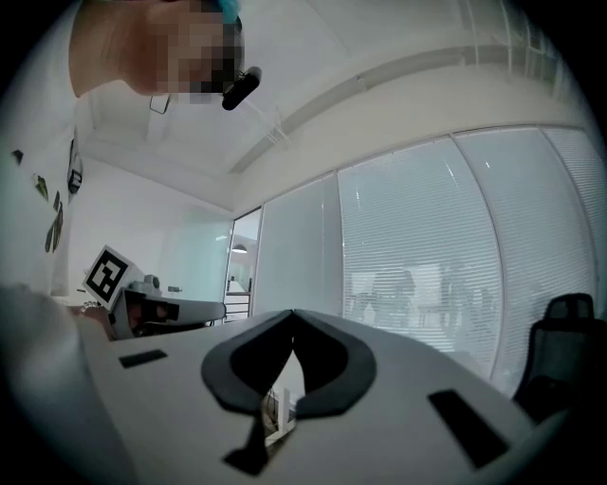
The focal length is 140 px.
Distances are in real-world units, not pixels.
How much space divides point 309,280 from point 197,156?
2958 mm

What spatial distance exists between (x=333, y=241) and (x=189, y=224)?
2.230 metres

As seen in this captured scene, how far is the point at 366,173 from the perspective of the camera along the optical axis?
1172 mm

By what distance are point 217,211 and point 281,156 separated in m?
1.456

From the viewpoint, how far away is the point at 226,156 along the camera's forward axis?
227.6 centimetres

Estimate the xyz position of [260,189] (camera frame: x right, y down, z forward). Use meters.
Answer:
(-0.671, -0.819, 2.140)

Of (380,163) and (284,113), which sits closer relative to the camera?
(380,163)

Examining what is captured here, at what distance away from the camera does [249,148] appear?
7.148ft

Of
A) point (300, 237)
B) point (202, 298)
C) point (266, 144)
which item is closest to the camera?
point (300, 237)

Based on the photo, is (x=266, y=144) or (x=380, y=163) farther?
(x=266, y=144)

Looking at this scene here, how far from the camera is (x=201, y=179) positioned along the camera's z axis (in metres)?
2.227

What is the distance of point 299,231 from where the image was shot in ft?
4.908

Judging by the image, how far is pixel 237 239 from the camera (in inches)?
100.91

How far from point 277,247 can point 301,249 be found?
1.149 feet

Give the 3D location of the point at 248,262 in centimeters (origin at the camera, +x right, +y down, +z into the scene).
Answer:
(-103.7, 40.8, 264.4)

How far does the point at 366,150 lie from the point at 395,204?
25.98 inches

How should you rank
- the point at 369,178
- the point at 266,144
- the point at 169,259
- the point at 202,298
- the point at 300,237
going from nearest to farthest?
the point at 369,178 → the point at 300,237 → the point at 169,259 → the point at 202,298 → the point at 266,144

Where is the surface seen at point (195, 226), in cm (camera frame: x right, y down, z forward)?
(-174.7, -24.3, 202.0)

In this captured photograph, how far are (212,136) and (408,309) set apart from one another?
10.814ft

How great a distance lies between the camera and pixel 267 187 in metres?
2.033

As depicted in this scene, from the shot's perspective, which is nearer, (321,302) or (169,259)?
(321,302)

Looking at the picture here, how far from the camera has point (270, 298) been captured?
1509mm

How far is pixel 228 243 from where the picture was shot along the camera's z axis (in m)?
2.397
